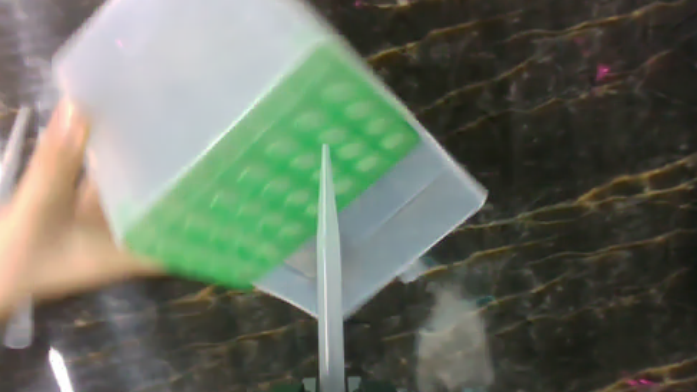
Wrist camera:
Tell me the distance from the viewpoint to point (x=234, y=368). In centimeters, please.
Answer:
43.8
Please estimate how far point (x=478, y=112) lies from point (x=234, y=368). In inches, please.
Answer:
9.2
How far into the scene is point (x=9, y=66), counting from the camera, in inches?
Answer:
15.0
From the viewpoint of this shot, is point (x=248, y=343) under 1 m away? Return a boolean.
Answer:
true
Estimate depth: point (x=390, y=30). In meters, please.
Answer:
0.385
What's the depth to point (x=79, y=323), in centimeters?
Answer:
42.4
